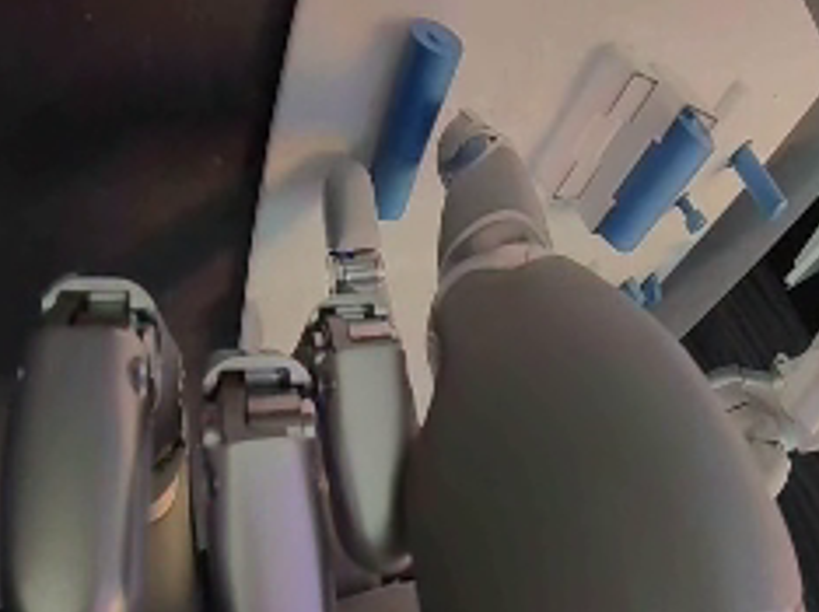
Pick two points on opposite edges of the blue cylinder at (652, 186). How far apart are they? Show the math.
Real span ≈ 6.1 cm
Endpoints: (609, 244), (702, 121)
Span in the image = √((702 - 609)² + (244 - 121)²) = 154 px
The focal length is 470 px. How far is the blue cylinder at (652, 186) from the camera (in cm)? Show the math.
Distance from the camera = focal length · real span / span in the image = 470 · 6.1 / 154 = 18.6 cm
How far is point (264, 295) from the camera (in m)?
0.16
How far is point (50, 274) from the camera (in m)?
0.11
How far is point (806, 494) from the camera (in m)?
1.53
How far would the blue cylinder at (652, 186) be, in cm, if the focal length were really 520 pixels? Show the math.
Distance from the camera = focal length · real span / span in the image = 520 · 6.1 / 154 = 20.6 cm
